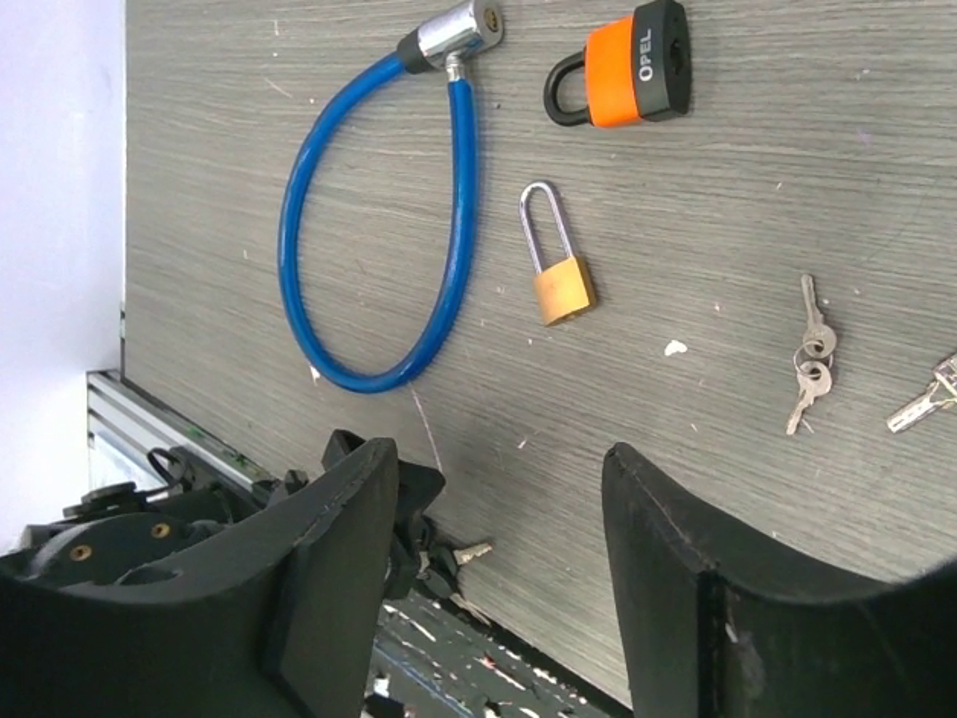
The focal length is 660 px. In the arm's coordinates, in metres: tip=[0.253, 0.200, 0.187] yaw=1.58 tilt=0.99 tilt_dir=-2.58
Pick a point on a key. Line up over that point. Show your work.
Key: at (814, 374)
Going straight down, the gripper lands at: (752, 388)
Error right in the picture ≈ 0.026 m
Error up in the picture ≈ 0.008 m
Picture right, in the arm's axes = (cos(yaw), sin(yaw)) = (cos(1.58), sin(1.58)) = (-0.009, 1.000)
Picture up, in the arm's axes = (-sin(yaw), cos(yaw)) = (-1.000, -0.009)
Move = error right × picture right + error up × picture up = 0.026 × (-0.009, 1.000) + 0.008 × (-1.000, -0.009) = (-0.008, 0.026) m
Target = tip + move = (0.253, 0.200) + (-0.008, 0.026) = (0.245, 0.226) m
Distance to move = √((-0.008)² + 0.026²) = 0.027 m
Lined up to begin with (within 0.02 m)? 0.027 ≥ 0.02, so no
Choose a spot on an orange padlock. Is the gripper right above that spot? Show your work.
Orange padlock: at (636, 57)
Going straight down, the gripper lands at: (752, 388)
Error right in the picture ≈ -0.042 m
Error up in the picture ≈ 0.140 m
Picture right, in the arm's axes = (cos(yaw), sin(yaw)) = (cos(1.58), sin(1.58)) = (-0.009, 1.000)
Picture up, in the arm's axes = (-sin(yaw), cos(yaw)) = (-1.000, -0.009)
Move = error right × picture right + error up × picture up = -0.042 × (-0.009, 1.000) + 0.140 × (-1.000, -0.009) = (-0.140, -0.043) m
Target = tip + move = (0.253, 0.200) + (-0.140, -0.043) = (0.113, 0.157) m
Distance to move = √((-0.140)² + (-0.043)²) = 0.146 m
Lined up (within 0.02 m)? 0.146 ≥ 0.02, so no
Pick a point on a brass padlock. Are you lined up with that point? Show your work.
Brass padlock: at (563, 285)
Going straight down, the gripper lands at: (752, 388)
Error right in the picture ≈ -0.089 m
Error up in the picture ≈ 0.047 m
Picture right, in the arm's axes = (cos(yaw), sin(yaw)) = (cos(1.58), sin(1.58)) = (-0.009, 1.000)
Picture up, in the arm's axes = (-sin(yaw), cos(yaw)) = (-1.000, -0.009)
Move = error right × picture right + error up × picture up = -0.089 × (-0.009, 1.000) + 0.047 × (-1.000, -0.009) = (-0.046, -0.089) m
Target = tip + move = (0.253, 0.200) + (-0.046, -0.089) = (0.207, 0.111) m
Distance to move = √((-0.046)² + (-0.089)²) = 0.100 m
Lined up (within 0.02 m)? 0.100 ≥ 0.02, so no
